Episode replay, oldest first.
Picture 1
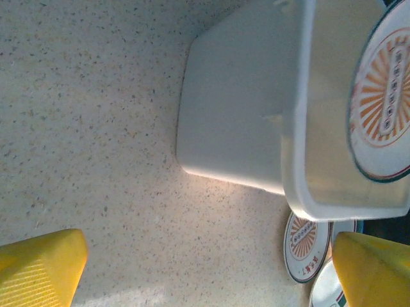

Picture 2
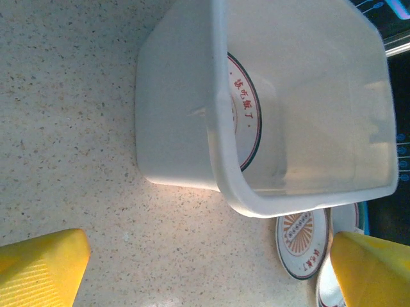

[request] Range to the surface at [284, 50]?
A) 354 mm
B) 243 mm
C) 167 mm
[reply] A
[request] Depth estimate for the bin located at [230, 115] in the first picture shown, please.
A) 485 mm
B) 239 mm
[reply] B
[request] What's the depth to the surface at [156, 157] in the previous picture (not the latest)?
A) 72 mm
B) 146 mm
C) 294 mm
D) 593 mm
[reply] C
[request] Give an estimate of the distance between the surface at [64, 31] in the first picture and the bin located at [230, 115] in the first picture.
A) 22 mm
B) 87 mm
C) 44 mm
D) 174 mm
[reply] D
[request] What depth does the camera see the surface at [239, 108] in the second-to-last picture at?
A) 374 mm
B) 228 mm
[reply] B
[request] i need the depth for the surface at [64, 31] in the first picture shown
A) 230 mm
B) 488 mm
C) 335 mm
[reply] A
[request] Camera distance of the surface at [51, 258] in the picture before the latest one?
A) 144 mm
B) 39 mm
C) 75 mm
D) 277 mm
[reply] C
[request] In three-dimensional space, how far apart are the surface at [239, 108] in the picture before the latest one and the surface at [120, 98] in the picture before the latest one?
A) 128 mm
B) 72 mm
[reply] A
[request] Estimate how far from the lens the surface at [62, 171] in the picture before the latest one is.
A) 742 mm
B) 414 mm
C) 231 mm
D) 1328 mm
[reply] C
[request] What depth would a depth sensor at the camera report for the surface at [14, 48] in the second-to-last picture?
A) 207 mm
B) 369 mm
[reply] A
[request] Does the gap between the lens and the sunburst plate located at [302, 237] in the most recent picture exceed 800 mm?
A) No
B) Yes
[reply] A
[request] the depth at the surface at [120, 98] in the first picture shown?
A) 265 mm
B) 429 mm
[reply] A
